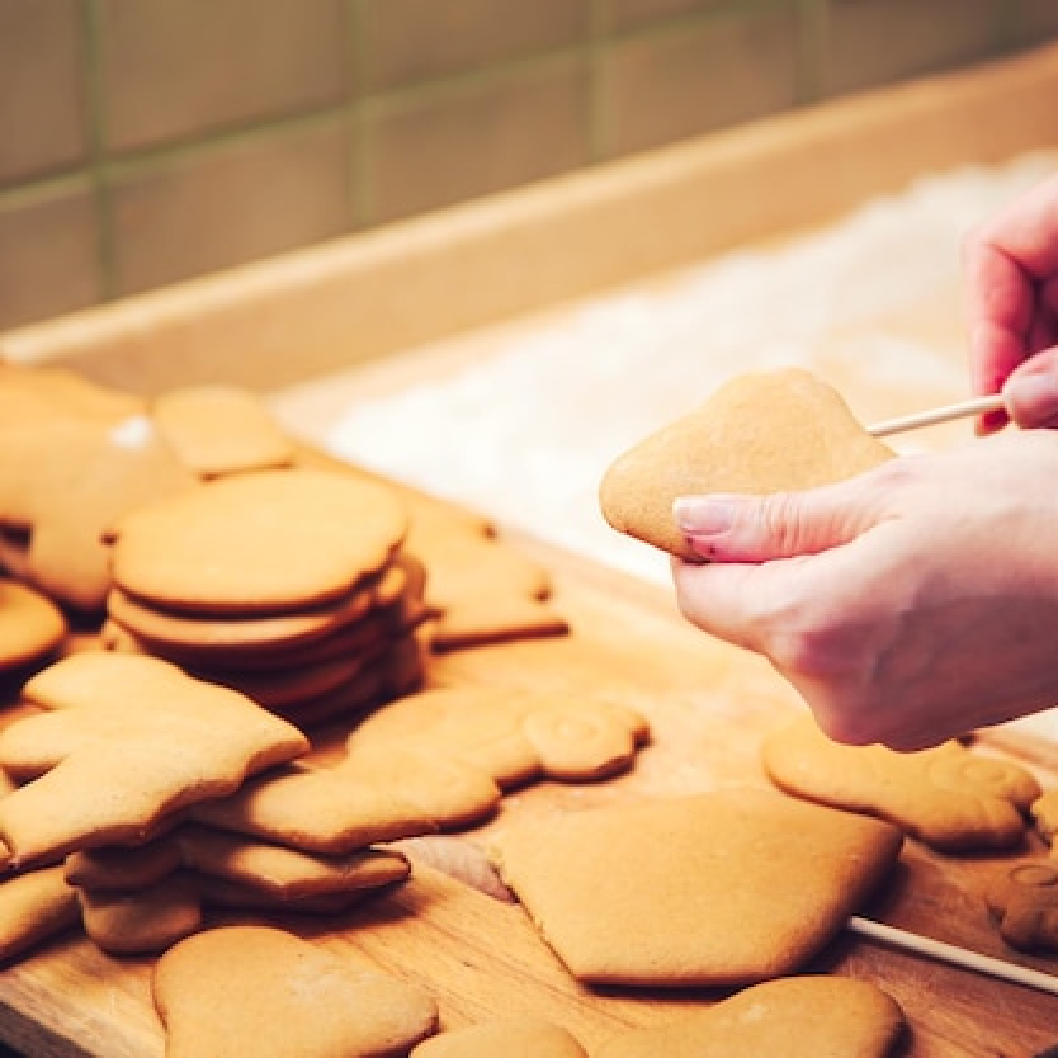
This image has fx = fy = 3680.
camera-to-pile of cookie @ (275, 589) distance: 1.126 m.
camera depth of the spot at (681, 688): 1.209 m.
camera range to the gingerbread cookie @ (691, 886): 1.063 m.
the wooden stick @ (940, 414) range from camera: 1.104 m.
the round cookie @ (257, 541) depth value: 1.159 m.
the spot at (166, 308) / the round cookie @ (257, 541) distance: 0.320 m.
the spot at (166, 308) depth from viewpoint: 1.454 m.
